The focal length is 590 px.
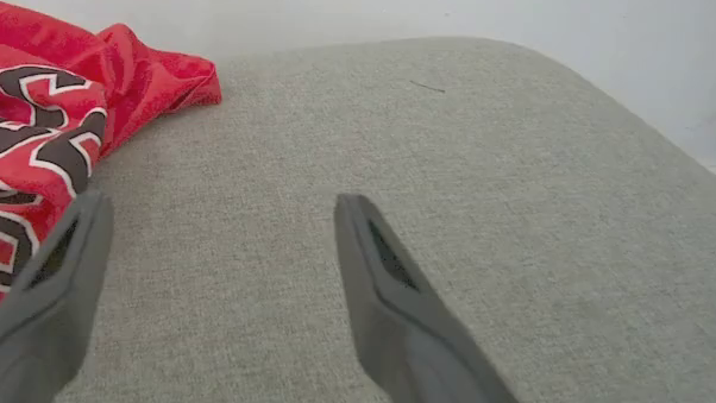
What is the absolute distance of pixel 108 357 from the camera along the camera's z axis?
17.9 cm

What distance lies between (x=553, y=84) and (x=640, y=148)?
0.07 meters

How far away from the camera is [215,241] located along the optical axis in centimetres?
22.7

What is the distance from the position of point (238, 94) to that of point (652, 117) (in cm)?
55.6

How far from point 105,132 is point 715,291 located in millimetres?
256

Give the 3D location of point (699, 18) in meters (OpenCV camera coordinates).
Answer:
(0.338, -0.186, 0.651)

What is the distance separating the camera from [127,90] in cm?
27.7

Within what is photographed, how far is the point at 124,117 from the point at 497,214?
0.581 feet

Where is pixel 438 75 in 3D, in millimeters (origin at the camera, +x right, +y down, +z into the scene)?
(48, -79, 379)

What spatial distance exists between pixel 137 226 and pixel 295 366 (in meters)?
0.09

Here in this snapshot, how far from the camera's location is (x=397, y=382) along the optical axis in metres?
0.08

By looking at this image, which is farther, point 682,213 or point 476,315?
point 682,213

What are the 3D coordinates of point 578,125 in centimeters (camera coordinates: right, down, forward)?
(11.8, -4.3, 35.3)

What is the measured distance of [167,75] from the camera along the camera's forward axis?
0.29m

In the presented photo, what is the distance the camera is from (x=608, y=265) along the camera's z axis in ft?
0.85

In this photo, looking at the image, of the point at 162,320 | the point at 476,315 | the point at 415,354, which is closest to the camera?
the point at 415,354

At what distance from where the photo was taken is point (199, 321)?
7.73 inches

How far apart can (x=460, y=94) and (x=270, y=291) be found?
19.9cm

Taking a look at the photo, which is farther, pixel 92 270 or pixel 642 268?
pixel 642 268

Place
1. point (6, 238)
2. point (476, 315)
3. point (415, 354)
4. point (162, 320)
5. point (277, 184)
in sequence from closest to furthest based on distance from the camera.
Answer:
1. point (415, 354)
2. point (6, 238)
3. point (162, 320)
4. point (476, 315)
5. point (277, 184)

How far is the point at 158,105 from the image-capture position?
0.29m

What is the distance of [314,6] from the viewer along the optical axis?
19.78 inches

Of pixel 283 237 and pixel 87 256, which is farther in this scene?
pixel 283 237
